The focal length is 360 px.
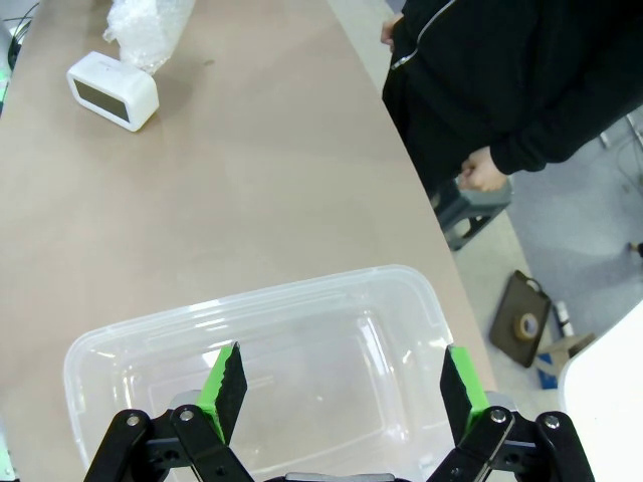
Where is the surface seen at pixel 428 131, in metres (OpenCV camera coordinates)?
(0.198, -0.218, 0.636)

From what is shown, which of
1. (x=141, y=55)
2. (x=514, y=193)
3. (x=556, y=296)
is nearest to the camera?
(x=141, y=55)

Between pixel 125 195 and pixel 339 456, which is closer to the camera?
pixel 339 456

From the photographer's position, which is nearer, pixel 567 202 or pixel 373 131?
pixel 373 131

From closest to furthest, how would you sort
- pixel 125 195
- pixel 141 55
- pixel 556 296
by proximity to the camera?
pixel 141 55, pixel 125 195, pixel 556 296

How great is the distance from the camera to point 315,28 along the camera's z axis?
55.0 cm

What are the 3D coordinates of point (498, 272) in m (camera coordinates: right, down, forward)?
(0.807, 0.112, 1.532)

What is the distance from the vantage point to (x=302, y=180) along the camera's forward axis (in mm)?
443

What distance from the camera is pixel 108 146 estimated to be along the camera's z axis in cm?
40.3

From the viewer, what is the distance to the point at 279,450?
0.33 metres

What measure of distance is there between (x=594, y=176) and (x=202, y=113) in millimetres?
2632

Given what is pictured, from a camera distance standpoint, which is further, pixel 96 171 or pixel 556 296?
pixel 556 296

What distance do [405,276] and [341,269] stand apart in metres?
0.11

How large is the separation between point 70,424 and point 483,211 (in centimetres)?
122.9

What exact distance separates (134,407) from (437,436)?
0.33 metres

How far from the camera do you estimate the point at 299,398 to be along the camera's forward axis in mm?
357

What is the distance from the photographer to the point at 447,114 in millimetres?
575

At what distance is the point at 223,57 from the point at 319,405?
1.621ft

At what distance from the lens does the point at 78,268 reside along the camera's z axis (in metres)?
0.35

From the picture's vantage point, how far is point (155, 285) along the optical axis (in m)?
0.36

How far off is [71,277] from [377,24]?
2221 mm

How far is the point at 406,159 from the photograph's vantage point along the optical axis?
1.608ft

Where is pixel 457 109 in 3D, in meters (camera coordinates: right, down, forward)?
(0.229, -0.235, 0.559)
